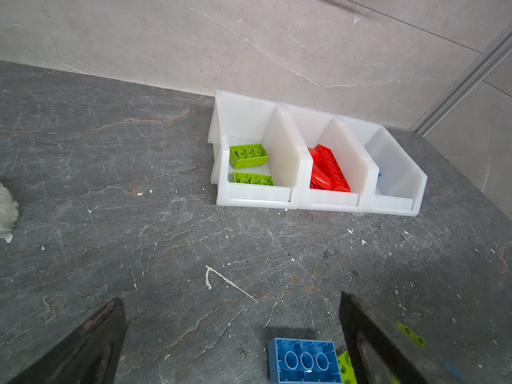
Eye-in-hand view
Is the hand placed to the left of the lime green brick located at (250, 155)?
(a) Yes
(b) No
a
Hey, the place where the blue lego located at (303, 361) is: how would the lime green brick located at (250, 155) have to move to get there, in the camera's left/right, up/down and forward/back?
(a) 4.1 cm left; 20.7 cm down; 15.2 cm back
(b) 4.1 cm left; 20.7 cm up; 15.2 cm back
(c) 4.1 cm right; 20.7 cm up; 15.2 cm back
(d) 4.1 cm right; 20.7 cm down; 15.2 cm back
d
